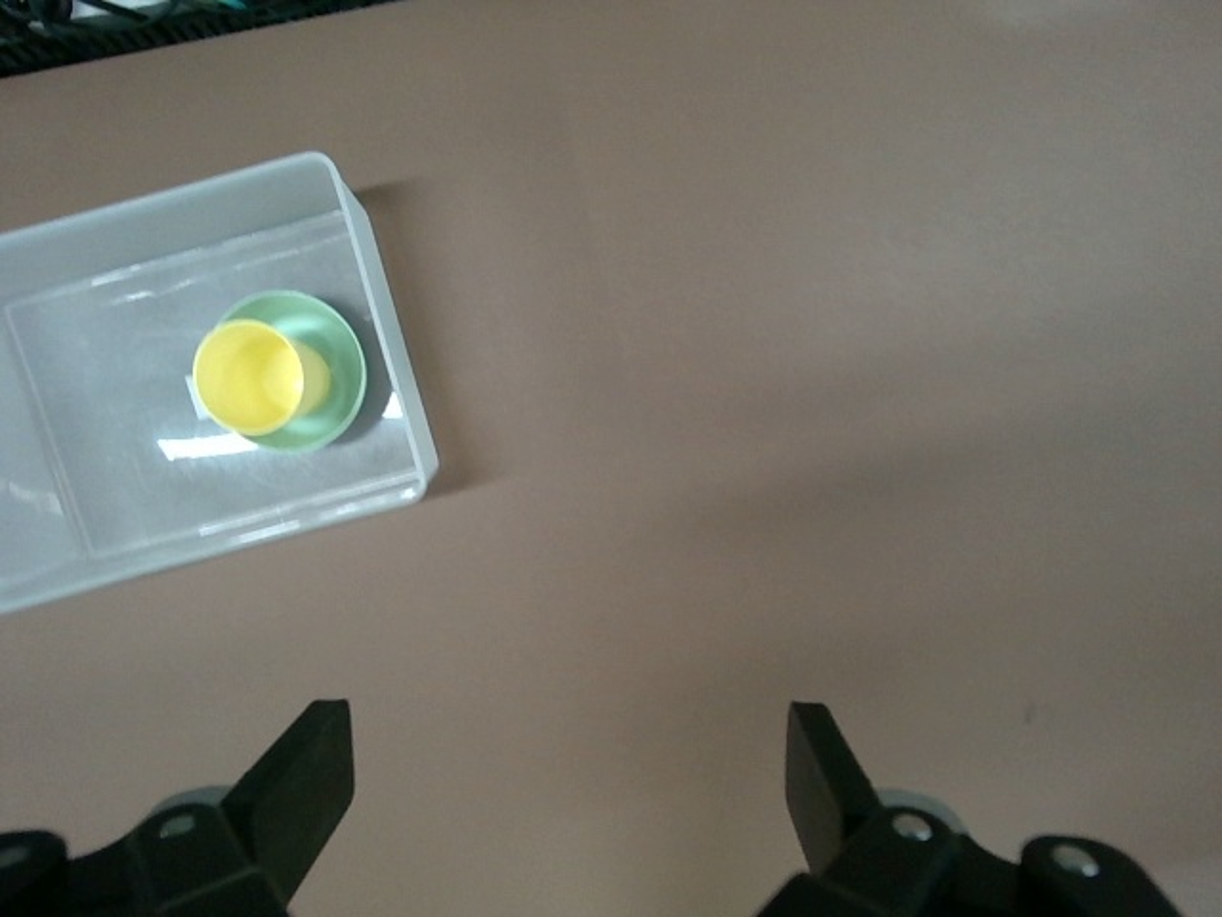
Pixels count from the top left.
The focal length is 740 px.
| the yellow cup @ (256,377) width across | 8.5 centimeters. |
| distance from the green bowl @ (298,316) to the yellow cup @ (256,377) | 5.9 centimeters. |
